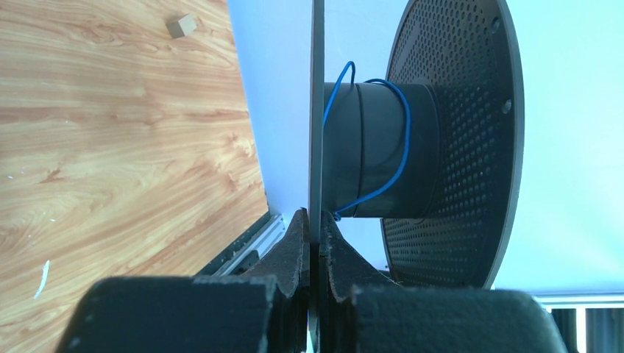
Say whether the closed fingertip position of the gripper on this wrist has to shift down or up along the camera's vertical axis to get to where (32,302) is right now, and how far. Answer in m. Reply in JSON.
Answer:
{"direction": "down", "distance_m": 0.096}

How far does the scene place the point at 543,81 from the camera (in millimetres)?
693

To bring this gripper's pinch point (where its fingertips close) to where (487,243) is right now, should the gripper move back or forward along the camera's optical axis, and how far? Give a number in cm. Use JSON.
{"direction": "back", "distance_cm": 3.3}

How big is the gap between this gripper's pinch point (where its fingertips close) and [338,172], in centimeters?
2.6

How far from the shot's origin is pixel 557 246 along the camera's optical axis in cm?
77.6

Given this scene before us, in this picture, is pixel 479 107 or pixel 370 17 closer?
pixel 479 107

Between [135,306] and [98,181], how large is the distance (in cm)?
41.4

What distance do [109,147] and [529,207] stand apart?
0.86 m

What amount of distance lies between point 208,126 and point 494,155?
22.62 inches

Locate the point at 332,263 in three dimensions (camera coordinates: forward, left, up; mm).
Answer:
(86, -4, -23)

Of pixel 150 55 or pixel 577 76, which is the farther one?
pixel 577 76

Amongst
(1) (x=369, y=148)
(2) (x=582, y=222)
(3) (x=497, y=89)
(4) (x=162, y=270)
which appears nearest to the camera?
(3) (x=497, y=89)

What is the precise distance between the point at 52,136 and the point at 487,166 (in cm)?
39.6

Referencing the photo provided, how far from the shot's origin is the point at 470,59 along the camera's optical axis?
0.422 feet

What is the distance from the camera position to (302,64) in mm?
819

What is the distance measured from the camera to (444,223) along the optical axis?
5.80 inches

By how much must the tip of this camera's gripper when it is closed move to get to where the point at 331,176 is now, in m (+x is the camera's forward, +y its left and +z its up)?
(0.010, -0.008, 0.019)

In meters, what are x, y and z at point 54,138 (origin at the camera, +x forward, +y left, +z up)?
(0.325, 0.272, 0.042)

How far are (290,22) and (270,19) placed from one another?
5.4 cm

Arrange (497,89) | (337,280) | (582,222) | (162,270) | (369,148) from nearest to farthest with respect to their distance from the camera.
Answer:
(337,280) → (497,89) → (369,148) → (162,270) → (582,222)

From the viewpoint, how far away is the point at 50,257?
30.8 cm

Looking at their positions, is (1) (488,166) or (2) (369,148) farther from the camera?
(2) (369,148)

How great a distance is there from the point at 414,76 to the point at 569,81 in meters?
0.71

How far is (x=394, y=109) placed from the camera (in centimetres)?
16.5

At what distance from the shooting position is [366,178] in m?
0.16

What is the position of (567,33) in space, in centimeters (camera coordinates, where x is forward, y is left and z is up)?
(66.0, -52.5, 30.7)

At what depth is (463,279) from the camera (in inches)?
5.11
